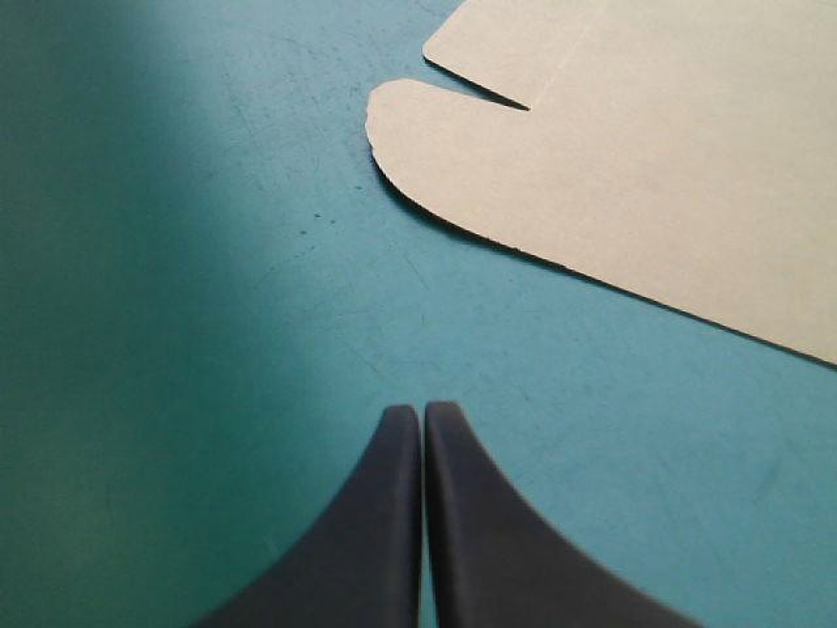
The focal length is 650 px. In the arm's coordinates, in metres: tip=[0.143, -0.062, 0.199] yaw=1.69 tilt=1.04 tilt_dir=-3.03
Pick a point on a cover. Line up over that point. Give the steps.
Cover: pixel (628, 170)
Spot straight below the gripper: (421, 615)
Error right in the image ~ 0.113 m
Error up in the image ~ 0.204 m
Image right, in the arm's axes = (cos(yaw), sin(yaw)) = (cos(1.69), sin(1.69)) = (-0.119, 0.993)
Image up, in the arm's axes = (-sin(yaw), cos(yaw)) = (-0.993, -0.119)
Move = error right * image right + error up * image up = 0.113 * (-0.119, 0.993) + 0.204 * (-0.993, -0.119) = (-0.216, 0.088) m
Target = tip + move = (0.143, -0.062) + (-0.216, 0.088) = (-0.073, 0.026) m
Length of the move = sqrt((-0.216)**2 + 0.088**2) = 0.233 m
Lined up to begin with (within 0.02 m)? 0.233 >= 0.02, so no
